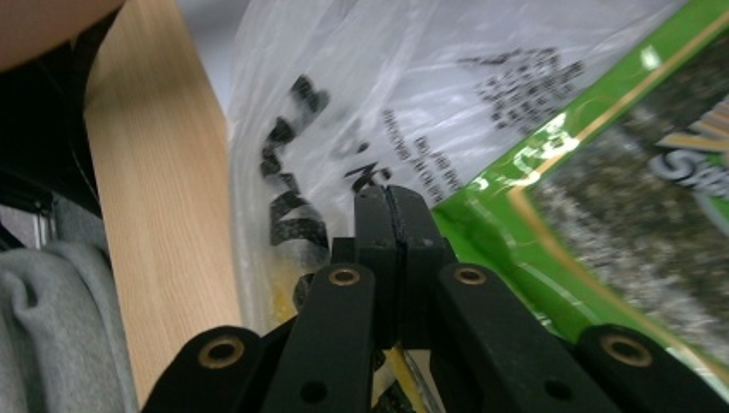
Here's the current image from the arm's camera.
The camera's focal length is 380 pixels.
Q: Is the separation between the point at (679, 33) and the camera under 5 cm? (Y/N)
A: N
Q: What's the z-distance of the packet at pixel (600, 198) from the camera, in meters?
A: 0.10 m
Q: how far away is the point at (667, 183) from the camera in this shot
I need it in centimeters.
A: 9 cm
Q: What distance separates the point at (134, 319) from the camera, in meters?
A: 0.18 m
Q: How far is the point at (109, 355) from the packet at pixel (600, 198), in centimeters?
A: 23 cm
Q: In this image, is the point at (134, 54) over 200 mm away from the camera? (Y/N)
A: Y
